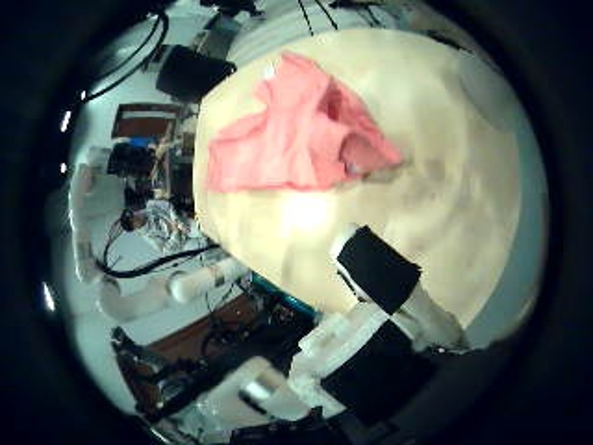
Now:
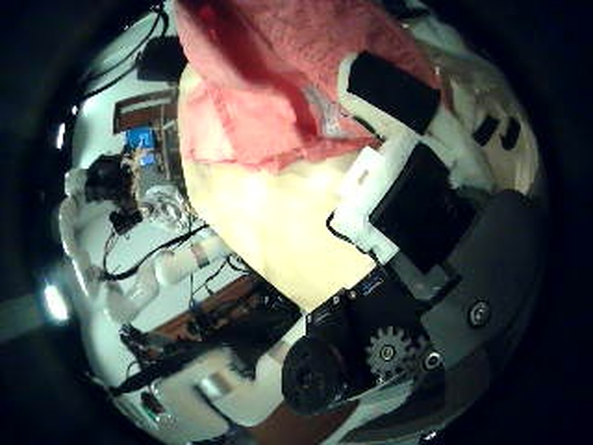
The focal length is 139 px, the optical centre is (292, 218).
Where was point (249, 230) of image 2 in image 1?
[278, 252]
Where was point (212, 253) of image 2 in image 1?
[227, 272]
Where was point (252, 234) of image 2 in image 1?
[282, 255]
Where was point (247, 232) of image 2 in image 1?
[275, 253]
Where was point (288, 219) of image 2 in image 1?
[320, 243]
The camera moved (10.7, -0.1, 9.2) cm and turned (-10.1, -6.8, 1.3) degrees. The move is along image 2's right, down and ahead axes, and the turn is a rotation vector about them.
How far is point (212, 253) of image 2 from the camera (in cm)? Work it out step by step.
Same point in image 1: (227, 272)
Lens distortion: too large to triangulate
Depth by eye ~ 46.5 cm
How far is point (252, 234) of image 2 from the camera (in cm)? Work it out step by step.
Same point in image 1: (282, 255)
Lens distortion: small
With the camera's turn undone = (282, 255) rotated by (10.1, 6.8, -1.3) degrees = (299, 230)
Parallax in x = 299 - 252 = 47 px
Pixels from centre = 299 - 292 = 7 px
Depth = (focal length * move right - pixels from centre * move ahead) / parallax = (139 * 10.7 - 7 * 9.2) / 47 = (1487.3 - 64.4) / 47 = 1422.9 / 47 = 30.3 cm
